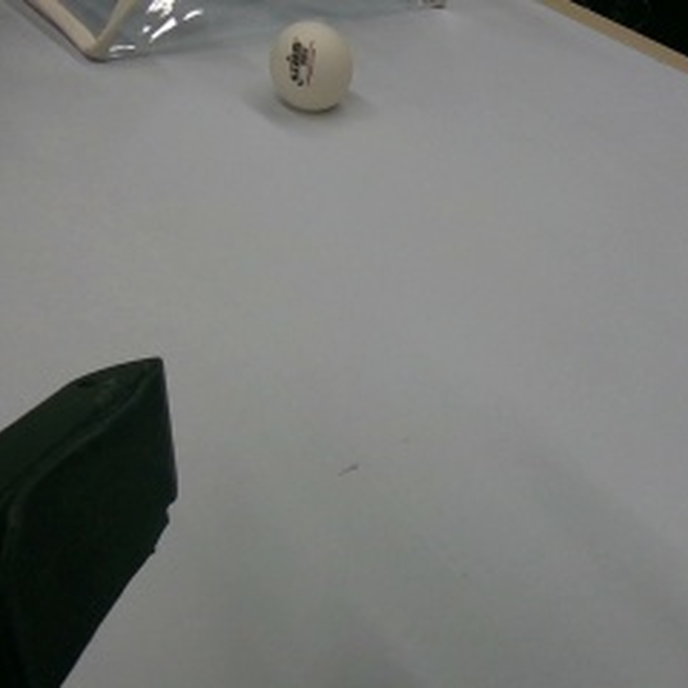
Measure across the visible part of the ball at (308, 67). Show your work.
True span ~ 3.7 cm
Endpoints: (270, 67), (351, 67)
Span in the image = 351 - 270 = 81 px
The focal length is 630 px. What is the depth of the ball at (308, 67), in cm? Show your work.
Distance from the camera = focal length * true span / span in the image = 630 * 3.7 / 81 = 28.8 cm
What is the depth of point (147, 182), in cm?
25.0
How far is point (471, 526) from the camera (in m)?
0.169
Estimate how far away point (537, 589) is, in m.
0.159
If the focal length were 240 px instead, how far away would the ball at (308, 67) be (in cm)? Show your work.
Distance from the camera = focal length * true span / span in the image = 240 * 3.7 / 81 = 11.0 cm
